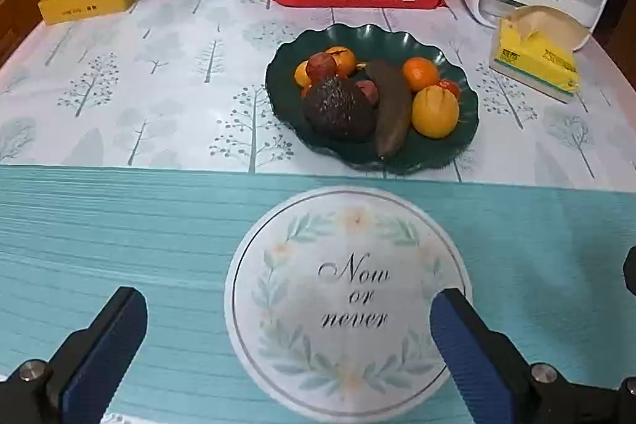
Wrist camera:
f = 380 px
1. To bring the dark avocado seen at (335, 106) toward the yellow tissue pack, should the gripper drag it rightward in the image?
yes
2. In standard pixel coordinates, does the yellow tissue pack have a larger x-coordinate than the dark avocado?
yes
